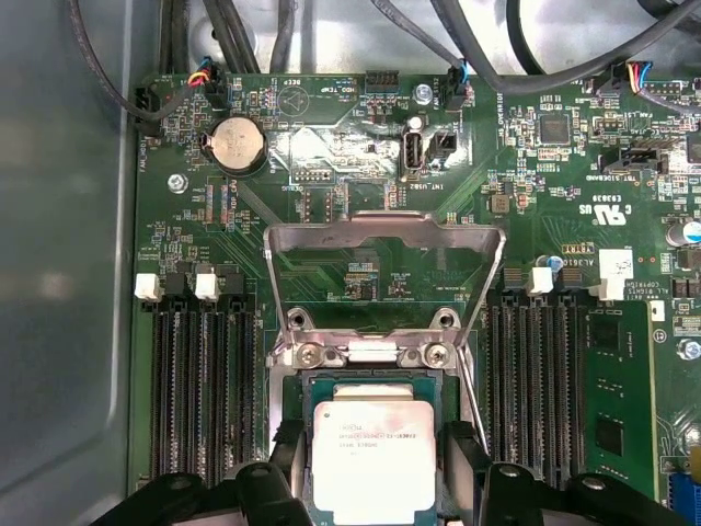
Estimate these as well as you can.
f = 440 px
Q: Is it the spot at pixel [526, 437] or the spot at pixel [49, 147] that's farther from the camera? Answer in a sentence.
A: I think the spot at pixel [526, 437].
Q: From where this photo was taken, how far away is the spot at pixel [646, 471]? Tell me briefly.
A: 131 millimeters from the camera.
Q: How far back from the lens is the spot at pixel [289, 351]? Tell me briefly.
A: Approximately 159 millimeters.
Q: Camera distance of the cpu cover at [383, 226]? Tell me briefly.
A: 166 millimeters or so.
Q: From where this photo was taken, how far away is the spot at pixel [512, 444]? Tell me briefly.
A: Estimated at 159 millimeters.
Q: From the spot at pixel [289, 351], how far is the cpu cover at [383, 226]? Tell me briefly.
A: 58 millimeters
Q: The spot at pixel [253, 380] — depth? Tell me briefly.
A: Depth: 160 millimeters.
